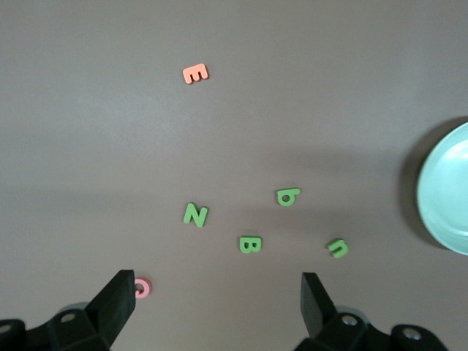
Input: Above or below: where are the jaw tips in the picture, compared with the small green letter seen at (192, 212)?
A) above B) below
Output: B) below
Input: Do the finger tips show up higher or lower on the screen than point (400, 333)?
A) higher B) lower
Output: A) higher
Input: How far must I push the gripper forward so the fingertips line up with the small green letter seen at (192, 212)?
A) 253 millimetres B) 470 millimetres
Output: A) 253 millimetres
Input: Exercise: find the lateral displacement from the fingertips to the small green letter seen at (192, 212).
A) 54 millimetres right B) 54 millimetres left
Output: B) 54 millimetres left
